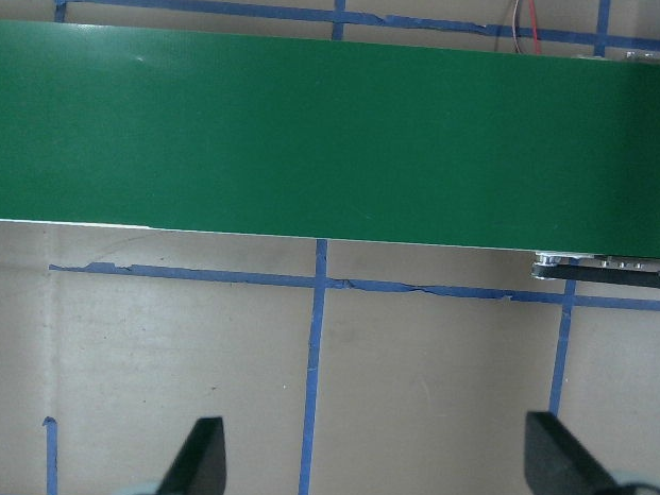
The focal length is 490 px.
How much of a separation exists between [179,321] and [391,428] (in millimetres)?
231

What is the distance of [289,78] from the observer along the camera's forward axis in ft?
1.231

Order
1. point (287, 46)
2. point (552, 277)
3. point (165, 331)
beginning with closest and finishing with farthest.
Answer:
point (287, 46)
point (552, 277)
point (165, 331)

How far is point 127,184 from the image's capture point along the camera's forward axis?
38.2 cm

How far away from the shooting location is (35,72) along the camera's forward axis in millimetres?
373

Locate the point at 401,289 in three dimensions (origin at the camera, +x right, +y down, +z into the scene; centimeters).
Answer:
(6.8, 4.0, 46.8)

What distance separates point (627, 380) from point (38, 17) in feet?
2.114

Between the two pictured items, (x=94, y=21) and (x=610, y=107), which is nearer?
(x=610, y=107)

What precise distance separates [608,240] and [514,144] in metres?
0.108

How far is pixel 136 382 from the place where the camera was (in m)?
0.476

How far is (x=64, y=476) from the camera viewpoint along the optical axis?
48.8 centimetres

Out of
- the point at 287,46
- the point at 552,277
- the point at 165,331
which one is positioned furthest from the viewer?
the point at 165,331

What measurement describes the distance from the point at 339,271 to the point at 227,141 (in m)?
0.160

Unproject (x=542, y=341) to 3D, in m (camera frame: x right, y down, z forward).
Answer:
(0.206, 0.091, 0.477)

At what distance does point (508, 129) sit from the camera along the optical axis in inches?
15.01

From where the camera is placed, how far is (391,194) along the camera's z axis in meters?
0.385

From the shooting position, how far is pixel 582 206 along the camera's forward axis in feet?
1.274

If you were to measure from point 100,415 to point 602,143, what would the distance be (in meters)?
0.508

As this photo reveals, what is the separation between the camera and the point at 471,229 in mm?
388

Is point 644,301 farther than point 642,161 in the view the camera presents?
Yes

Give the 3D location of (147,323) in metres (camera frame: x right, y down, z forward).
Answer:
(-0.173, 0.072, 0.469)

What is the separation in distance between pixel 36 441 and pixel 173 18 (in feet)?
1.380

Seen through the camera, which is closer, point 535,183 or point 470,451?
point 535,183
